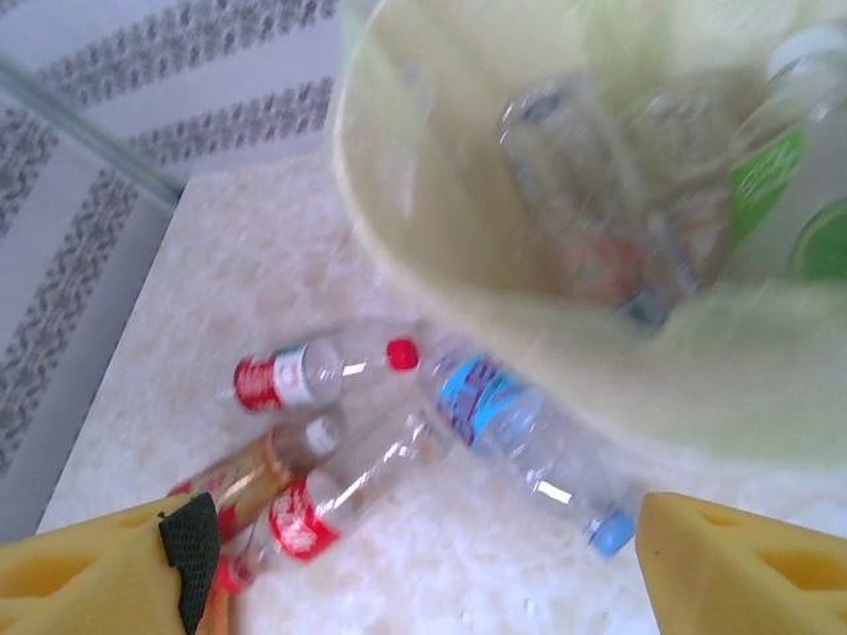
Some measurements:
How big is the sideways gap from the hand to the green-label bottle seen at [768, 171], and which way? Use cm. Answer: Maybe 15.0 cm right.
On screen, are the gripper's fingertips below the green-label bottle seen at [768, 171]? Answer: Yes.
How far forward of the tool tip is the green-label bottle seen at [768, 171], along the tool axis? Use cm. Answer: Roughly 16.1 cm.
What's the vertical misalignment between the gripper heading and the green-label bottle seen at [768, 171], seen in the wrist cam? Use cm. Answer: I'd say 3.4 cm up.
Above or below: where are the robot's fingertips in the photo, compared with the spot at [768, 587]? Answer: The robot's fingertips appear above the spot at [768, 587] in the photo.
